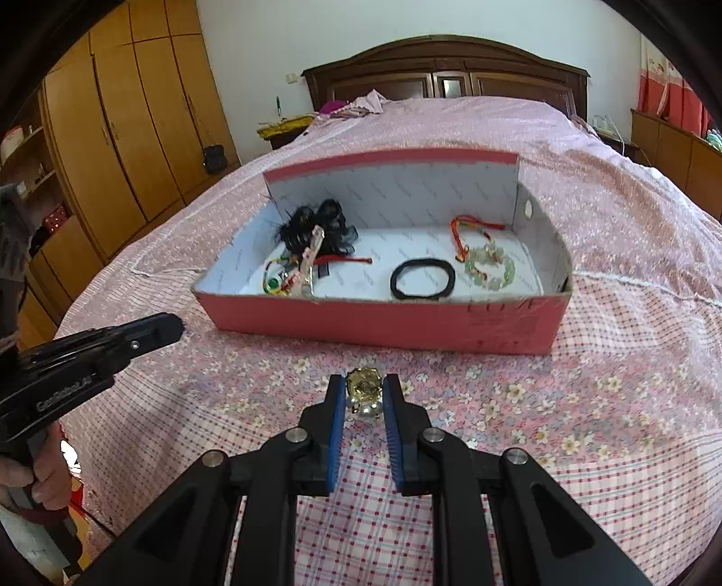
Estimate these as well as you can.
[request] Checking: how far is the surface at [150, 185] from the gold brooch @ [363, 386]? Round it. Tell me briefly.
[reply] Looks like 84 inches.
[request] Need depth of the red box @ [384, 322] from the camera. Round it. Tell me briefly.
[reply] Approximately 6 inches.
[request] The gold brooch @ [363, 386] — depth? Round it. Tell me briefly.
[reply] Approximately 5 inches.
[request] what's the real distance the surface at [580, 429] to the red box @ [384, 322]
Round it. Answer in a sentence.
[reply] I get 5 inches.
